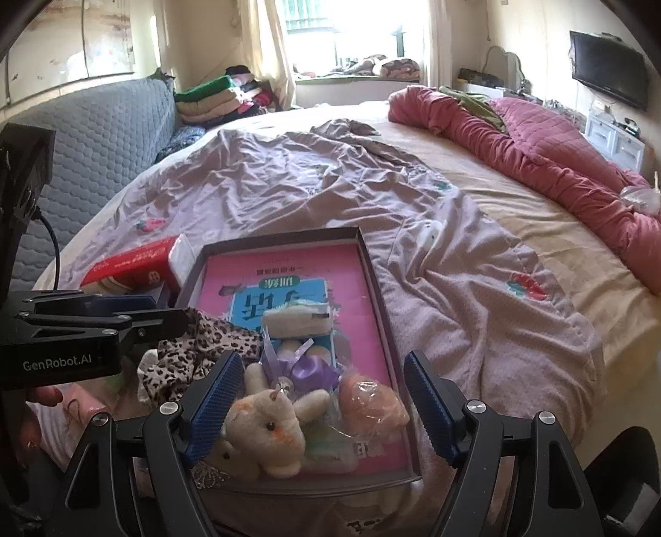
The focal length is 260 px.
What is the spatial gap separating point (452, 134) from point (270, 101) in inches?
76.30

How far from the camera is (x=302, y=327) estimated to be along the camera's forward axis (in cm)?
19.6

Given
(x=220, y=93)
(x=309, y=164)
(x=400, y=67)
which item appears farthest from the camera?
(x=400, y=67)

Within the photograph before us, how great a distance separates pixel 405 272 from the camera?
0.318 metres

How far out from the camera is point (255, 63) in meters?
1.965

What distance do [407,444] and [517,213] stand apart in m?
0.484

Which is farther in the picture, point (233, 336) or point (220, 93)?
point (220, 93)

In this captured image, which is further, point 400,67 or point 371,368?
point 400,67

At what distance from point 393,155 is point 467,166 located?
8.60 inches

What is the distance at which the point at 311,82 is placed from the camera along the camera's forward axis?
2362mm

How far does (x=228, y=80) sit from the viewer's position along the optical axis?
4.692 ft

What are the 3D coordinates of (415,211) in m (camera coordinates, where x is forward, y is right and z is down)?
(0.443, 0.150, -0.101)

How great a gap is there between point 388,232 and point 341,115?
1153mm

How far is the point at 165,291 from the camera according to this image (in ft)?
0.850

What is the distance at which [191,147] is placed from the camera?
1120mm

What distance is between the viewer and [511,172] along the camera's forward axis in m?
0.566

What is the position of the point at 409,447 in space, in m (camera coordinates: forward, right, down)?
(0.160, 0.061, 0.135)

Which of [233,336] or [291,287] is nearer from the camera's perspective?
[233,336]

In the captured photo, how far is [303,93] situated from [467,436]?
121.65 inches

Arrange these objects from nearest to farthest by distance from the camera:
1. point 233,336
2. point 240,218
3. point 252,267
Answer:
point 233,336 → point 252,267 → point 240,218

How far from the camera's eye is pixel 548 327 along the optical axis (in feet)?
0.722

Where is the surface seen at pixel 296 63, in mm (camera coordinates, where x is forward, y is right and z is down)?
(2597, -409, -2622)

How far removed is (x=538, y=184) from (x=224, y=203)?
76.2cm
